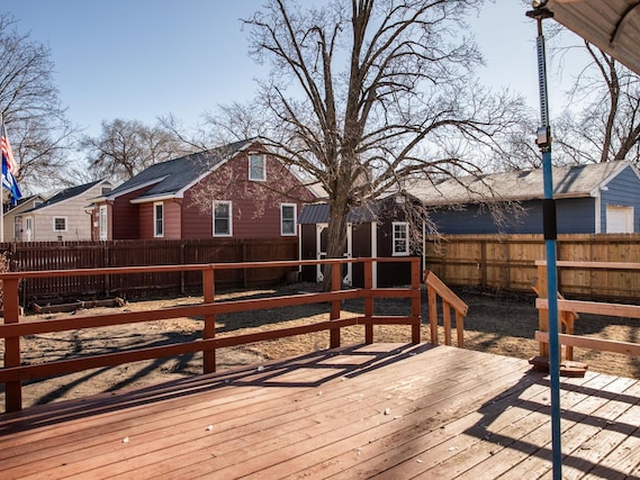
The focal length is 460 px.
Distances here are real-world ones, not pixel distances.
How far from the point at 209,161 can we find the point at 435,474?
37.2ft

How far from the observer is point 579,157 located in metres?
26.5

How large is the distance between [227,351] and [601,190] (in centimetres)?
1182

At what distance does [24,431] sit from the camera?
309 centimetres

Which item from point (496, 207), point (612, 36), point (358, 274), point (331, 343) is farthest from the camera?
point (358, 274)

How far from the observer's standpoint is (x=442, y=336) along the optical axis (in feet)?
27.4

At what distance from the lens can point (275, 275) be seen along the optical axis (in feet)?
54.0

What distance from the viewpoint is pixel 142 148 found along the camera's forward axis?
42.3 meters

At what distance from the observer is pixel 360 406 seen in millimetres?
3599

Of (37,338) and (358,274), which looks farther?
(358,274)

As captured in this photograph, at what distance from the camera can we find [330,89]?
1340 cm

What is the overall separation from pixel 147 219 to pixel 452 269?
12.4 m

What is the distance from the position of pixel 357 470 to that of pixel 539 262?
2.96 metres

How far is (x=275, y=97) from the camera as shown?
1265cm

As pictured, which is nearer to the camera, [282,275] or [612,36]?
[612,36]

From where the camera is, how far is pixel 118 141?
42085mm

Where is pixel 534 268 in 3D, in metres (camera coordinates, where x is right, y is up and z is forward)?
(5.75, -0.75, 12.50)

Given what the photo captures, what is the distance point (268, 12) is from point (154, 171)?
11752mm

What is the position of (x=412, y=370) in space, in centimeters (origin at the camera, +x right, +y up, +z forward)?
(91, -129, 459)

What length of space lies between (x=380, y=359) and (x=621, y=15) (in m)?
3.66

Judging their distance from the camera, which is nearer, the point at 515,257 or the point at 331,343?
the point at 331,343

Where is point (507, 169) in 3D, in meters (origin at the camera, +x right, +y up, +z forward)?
(4.81, 1.82, 11.95)

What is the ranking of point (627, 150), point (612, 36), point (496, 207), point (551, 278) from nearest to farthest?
point (551, 278) → point (612, 36) → point (496, 207) → point (627, 150)
